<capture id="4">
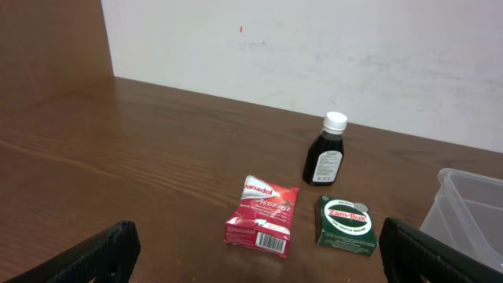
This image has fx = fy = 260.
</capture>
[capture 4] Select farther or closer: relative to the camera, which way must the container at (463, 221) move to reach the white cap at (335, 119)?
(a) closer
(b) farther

(b)

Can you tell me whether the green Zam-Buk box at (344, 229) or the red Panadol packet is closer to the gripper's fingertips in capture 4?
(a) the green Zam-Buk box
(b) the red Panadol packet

(b)

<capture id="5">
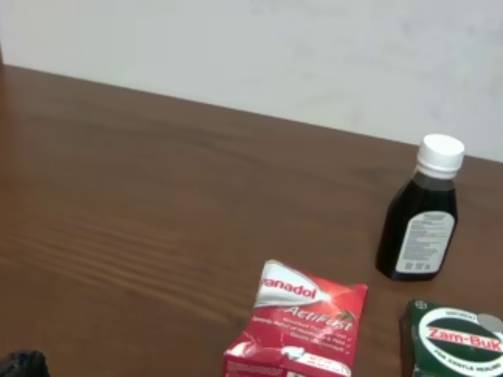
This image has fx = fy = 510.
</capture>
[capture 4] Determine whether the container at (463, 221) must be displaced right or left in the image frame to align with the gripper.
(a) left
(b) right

(a)

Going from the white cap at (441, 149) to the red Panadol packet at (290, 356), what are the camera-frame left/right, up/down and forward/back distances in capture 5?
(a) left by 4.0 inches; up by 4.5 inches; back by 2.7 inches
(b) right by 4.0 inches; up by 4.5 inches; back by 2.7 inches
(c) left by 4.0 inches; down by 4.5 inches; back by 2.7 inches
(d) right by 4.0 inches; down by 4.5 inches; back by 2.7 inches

(c)

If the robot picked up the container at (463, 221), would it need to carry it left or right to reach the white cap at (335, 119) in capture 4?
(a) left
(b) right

(a)

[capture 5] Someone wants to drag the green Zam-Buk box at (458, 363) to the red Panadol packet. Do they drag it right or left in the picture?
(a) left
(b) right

(a)

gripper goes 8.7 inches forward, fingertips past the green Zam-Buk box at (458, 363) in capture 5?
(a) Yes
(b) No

(a)

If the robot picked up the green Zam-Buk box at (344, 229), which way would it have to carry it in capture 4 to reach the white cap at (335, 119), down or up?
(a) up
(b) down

(a)

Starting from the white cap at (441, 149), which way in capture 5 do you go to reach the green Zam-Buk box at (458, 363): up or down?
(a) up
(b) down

(b)

